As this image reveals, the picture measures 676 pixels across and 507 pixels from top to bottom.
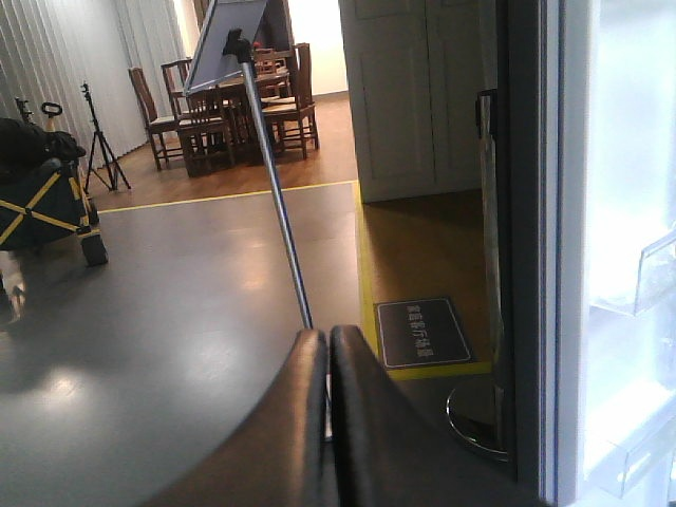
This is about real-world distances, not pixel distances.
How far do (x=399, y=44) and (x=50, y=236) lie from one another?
2276 millimetres

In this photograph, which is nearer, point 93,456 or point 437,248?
point 93,456

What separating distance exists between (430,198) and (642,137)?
2651 mm

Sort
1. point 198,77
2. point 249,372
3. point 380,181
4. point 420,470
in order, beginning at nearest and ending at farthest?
point 420,470
point 198,77
point 249,372
point 380,181

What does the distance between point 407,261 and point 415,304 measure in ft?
1.371

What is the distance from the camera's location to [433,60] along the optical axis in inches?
124.24

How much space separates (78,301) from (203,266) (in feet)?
2.022

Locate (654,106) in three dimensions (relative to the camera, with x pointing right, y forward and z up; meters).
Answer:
(0.415, 0.663, 0.157)

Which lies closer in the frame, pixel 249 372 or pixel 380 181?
pixel 249 372

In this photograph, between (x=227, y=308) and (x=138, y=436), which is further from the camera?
(x=227, y=308)

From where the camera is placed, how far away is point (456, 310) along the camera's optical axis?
1.995 meters

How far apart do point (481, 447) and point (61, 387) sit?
4.774ft

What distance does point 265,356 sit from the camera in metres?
1.879

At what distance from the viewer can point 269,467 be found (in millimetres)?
66

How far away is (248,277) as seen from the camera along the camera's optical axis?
8.399 feet

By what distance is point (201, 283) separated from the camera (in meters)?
2.571

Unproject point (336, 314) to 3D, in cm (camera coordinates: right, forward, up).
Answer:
(4.4, 209.5, -33.6)

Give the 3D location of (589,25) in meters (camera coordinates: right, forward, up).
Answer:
(0.255, 0.507, 0.197)

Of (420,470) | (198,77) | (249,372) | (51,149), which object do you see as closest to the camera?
(420,470)

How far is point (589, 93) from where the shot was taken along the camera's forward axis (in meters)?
0.529

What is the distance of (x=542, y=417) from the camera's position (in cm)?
68.1

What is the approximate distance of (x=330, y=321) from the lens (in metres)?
2.047

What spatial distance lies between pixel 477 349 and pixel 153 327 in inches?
51.80
